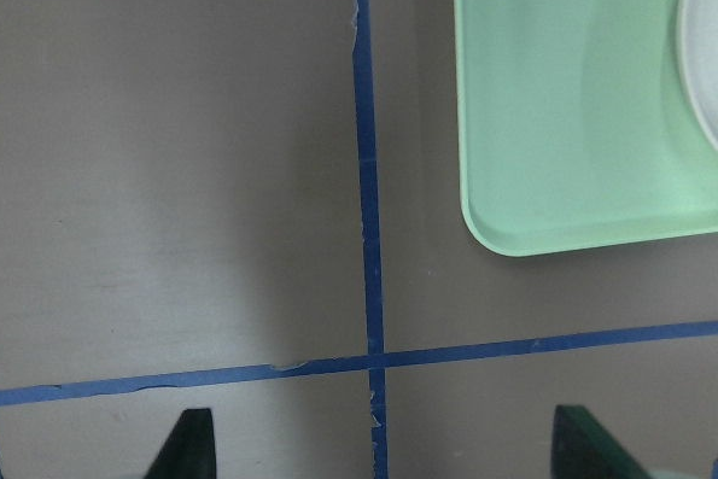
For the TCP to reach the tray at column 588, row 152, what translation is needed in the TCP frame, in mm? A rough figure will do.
right by 123, up by 78, forward by 179
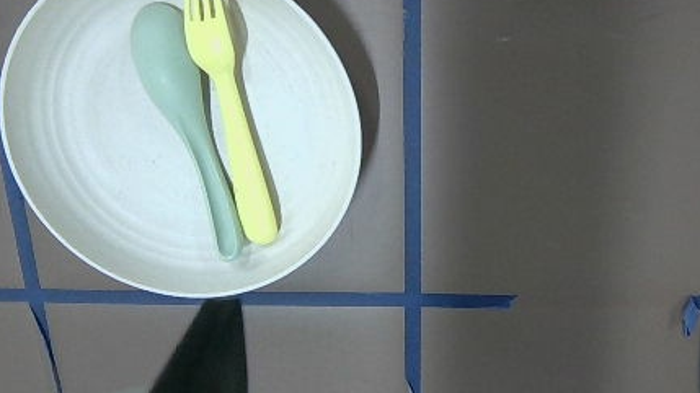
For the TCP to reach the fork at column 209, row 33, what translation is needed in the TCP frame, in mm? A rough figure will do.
left by 126, up by 38, forward by 253
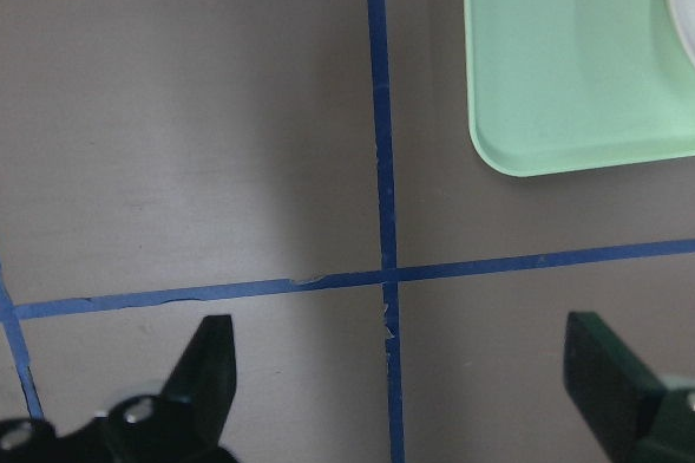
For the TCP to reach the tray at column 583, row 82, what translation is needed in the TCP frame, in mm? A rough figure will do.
right by 118, up by 68, forward by 189
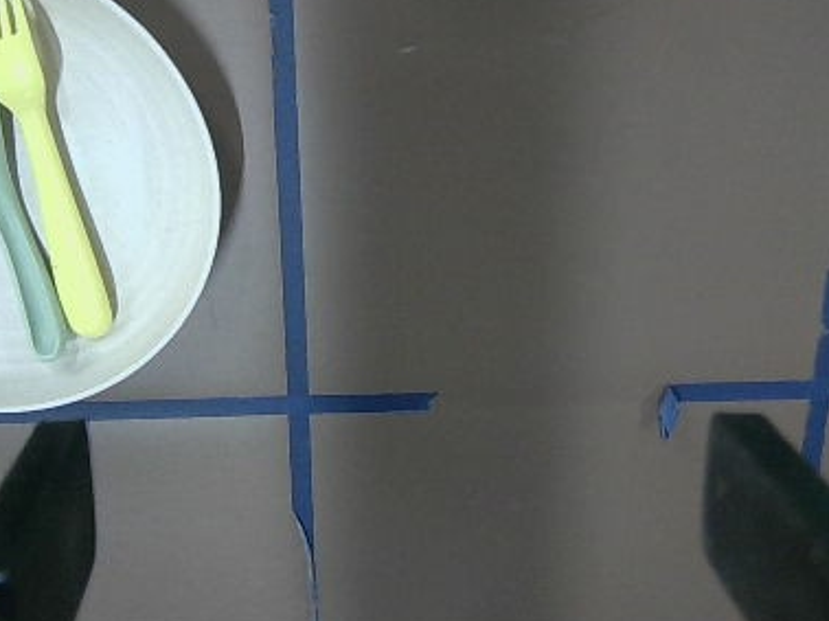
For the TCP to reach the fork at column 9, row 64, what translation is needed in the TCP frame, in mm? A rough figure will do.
left by 140, up by 37, forward by 253
